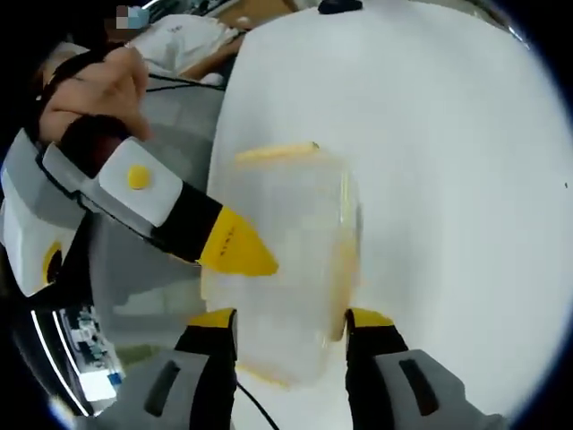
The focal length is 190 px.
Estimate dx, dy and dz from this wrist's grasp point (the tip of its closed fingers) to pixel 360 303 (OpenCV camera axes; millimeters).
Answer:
(55, 22, 30)

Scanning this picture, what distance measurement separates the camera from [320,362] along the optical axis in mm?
158

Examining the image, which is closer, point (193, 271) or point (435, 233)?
point (435, 233)

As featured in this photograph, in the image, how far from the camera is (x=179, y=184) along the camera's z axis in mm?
61

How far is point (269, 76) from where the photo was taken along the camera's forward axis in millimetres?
240

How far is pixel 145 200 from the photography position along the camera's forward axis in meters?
0.050

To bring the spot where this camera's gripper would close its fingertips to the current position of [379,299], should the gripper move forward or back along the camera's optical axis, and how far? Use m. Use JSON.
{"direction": "forward", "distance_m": 0.023}

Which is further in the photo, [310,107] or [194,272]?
[194,272]

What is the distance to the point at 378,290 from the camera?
5.99 inches

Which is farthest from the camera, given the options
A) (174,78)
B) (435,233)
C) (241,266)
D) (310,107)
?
(174,78)

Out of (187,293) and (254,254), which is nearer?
(254,254)

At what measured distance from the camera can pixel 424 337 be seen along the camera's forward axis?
0.123 metres

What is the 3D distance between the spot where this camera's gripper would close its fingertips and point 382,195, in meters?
0.113

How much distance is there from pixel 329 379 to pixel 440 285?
6.14 inches

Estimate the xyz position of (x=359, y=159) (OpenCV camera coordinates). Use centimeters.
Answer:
(6.9, -6.1, 17.1)

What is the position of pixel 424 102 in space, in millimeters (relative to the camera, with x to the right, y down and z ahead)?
(151, -132, 140)

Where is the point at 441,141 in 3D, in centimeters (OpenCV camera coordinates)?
(15.4, -8.1, 13.3)

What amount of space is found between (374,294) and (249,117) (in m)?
0.271

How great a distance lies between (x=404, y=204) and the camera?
149mm

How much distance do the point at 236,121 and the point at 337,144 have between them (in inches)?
6.49

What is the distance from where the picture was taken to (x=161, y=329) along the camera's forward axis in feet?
0.642

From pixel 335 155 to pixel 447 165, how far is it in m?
0.118

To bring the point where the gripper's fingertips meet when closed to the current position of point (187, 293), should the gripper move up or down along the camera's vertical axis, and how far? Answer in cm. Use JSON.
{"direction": "down", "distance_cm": 5.6}

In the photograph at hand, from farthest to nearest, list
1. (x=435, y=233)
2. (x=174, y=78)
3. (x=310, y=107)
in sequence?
(x=174, y=78) → (x=310, y=107) → (x=435, y=233)

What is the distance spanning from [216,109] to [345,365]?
16.83 inches

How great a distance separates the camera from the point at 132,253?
19.8cm

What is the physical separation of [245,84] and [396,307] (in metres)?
0.379
